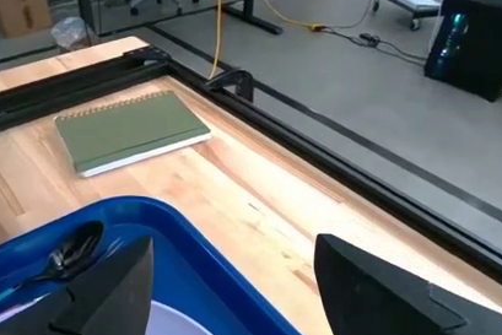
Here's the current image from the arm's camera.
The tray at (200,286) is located 26.0cm from the end effector's fingertips.
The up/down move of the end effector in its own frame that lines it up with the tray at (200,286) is 15.9cm down.
